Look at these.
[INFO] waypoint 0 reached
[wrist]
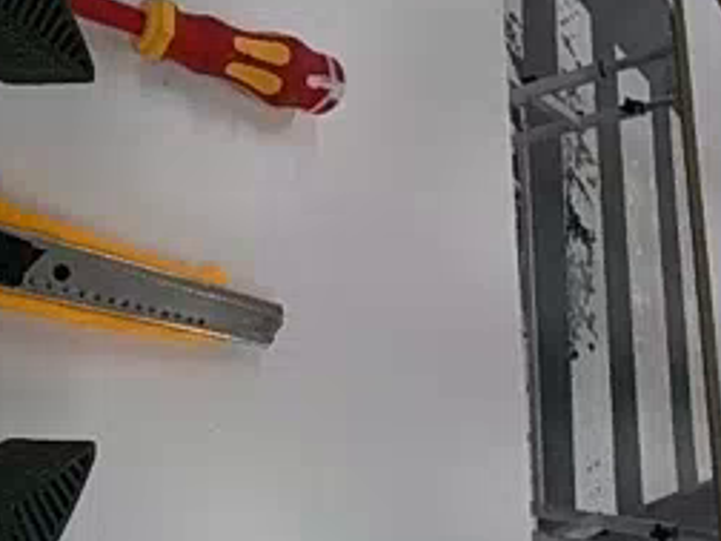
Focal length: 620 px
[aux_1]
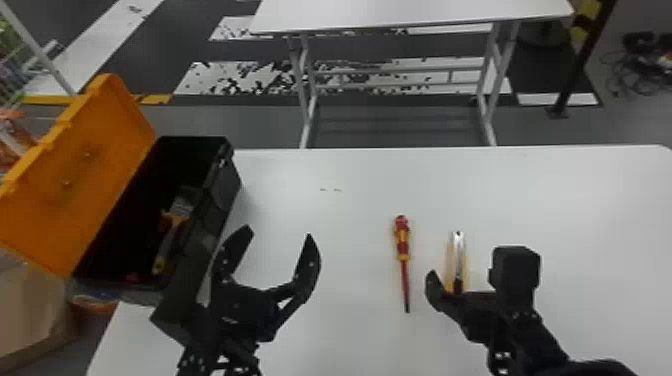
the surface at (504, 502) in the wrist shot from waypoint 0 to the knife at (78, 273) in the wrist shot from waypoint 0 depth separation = 9 inches
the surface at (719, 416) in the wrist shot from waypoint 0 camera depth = 37 inches
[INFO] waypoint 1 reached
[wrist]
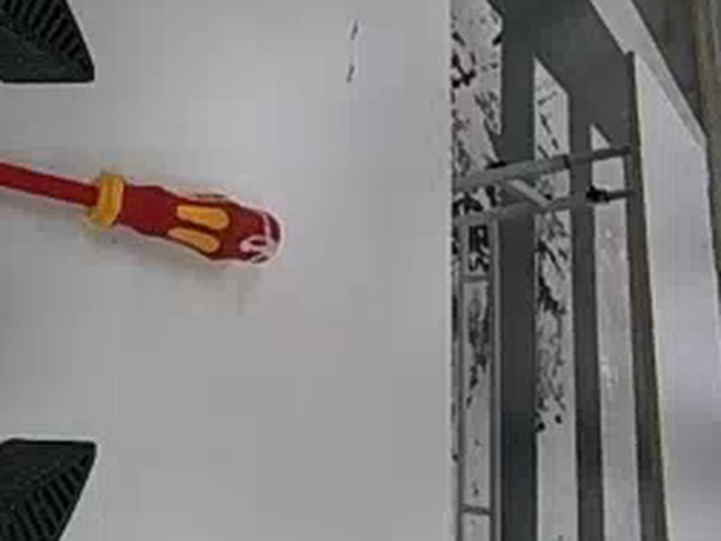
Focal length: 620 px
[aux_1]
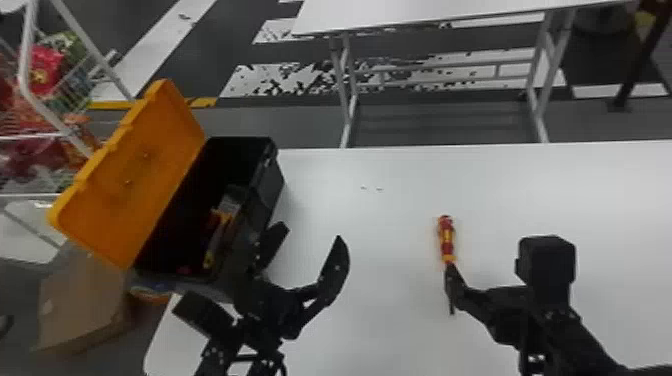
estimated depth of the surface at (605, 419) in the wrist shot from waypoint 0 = 103 inches
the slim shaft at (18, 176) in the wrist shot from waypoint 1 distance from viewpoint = 9 inches
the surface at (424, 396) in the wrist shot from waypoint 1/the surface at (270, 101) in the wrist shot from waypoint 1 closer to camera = the surface at (270, 101) in the wrist shot from waypoint 1
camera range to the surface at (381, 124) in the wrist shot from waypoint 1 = 19 inches
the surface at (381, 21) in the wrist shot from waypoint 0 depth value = 15 inches
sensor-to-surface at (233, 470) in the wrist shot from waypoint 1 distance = 13 inches
